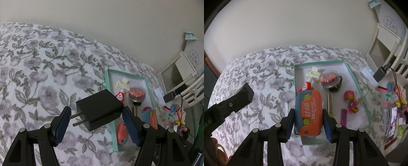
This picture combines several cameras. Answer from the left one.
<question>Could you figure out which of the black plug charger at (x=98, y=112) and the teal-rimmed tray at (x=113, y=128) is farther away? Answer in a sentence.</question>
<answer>Between the black plug charger at (x=98, y=112) and the teal-rimmed tray at (x=113, y=128), the more distant from the lens is the teal-rimmed tray.</answer>
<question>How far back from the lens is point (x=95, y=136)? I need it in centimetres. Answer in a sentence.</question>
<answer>From where the picture was taken, point (x=95, y=136) is about 23.9 centimeters away.</answer>
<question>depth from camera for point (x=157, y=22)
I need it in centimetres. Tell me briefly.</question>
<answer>The depth of point (x=157, y=22) is 37.6 centimeters.</answer>
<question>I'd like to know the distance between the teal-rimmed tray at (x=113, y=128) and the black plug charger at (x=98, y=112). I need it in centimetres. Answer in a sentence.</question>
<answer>The straight-line distance between the teal-rimmed tray at (x=113, y=128) and the black plug charger at (x=98, y=112) is 18.4 centimeters.</answer>
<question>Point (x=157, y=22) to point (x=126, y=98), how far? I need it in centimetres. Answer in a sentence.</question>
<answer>Point (x=126, y=98) lies at a distance from point (x=157, y=22) of about 47.3 centimeters.</answer>
